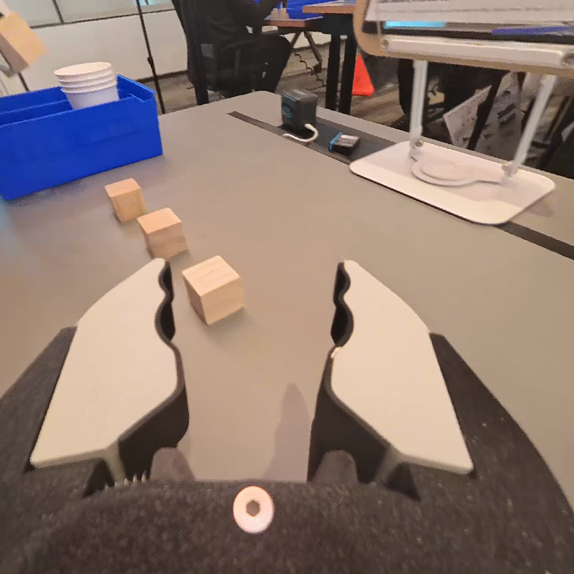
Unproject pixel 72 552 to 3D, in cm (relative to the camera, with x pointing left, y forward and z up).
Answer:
(2.9, 4.2, -3.6)

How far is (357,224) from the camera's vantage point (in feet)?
1.317

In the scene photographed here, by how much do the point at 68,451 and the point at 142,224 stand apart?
1.053 ft

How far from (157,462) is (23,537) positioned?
20 mm

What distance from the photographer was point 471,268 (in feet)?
1.124

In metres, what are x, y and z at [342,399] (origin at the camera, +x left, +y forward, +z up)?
(-0.012, 0.072, -0.024)

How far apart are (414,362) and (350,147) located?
536 millimetres

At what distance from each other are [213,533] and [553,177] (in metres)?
0.595

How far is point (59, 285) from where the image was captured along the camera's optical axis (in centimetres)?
32.5

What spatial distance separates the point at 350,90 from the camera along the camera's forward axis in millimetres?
2433

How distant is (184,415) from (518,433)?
7.0 cm

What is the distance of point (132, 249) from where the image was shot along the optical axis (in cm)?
37.0

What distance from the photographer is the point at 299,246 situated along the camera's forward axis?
371 mm

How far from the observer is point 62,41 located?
3.722 meters

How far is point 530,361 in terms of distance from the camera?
26.3cm

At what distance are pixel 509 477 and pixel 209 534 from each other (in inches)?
2.08

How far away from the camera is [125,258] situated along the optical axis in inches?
14.14

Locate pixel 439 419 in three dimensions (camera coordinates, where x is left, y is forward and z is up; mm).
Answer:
(-31, 71, -27)
